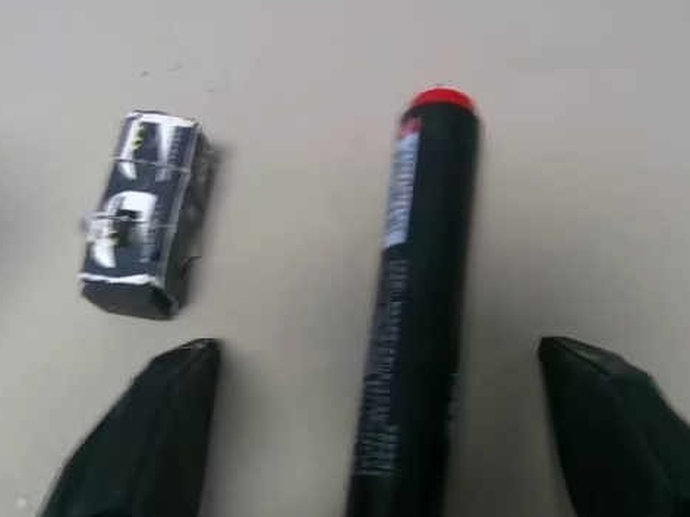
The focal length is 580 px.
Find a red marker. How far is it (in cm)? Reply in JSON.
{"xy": [410, 311], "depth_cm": 11.1}
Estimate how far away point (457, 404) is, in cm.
11.7
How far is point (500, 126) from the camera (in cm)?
13.7
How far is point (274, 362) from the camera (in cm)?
12.0
